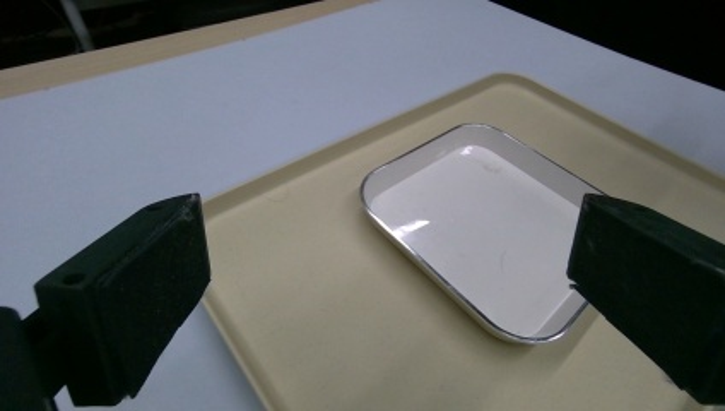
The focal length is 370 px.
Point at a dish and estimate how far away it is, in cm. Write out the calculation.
Position in the image: (479, 232)
Opposite edges: (420, 144), (581, 296)
Apparent size = sqrt((581 - 420)^2 + (296 - 144)^2) = 221 px
Real size: about 15.8 cm
Depth = focal length * real size / apparent size = 370 * 15.8 / 221 = 26.5 cm
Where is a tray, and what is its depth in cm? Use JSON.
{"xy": [317, 300], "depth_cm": 21.3}
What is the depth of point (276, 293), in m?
0.21
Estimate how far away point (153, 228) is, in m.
0.07
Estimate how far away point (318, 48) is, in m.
0.42
